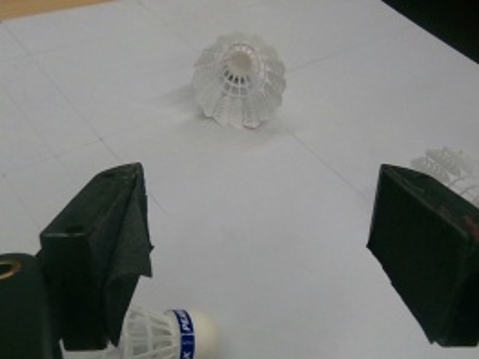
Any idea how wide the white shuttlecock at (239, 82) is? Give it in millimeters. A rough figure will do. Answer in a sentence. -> My estimate is 63 mm.
